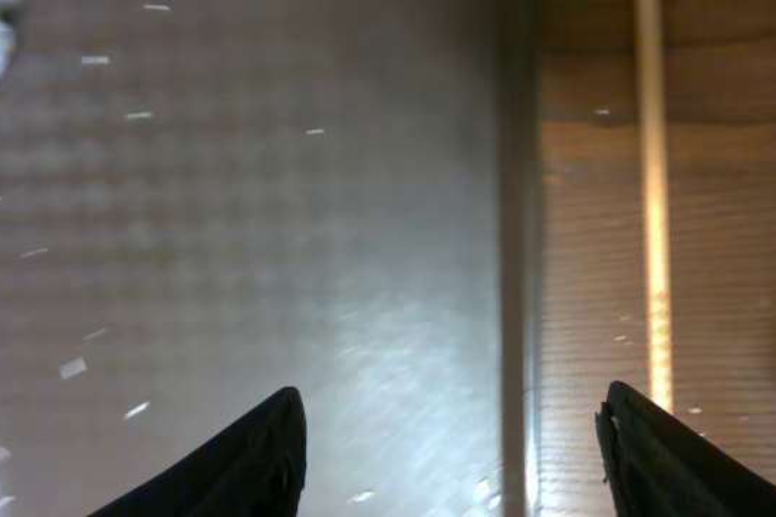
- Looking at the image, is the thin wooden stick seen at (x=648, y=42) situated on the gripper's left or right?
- right
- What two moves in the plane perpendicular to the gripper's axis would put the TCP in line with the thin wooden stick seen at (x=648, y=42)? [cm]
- Move the gripper 7.5 centimeters to the right and 7.2 centimeters up.
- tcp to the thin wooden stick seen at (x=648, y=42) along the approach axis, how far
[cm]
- 11.8 centimeters from the fingertips.
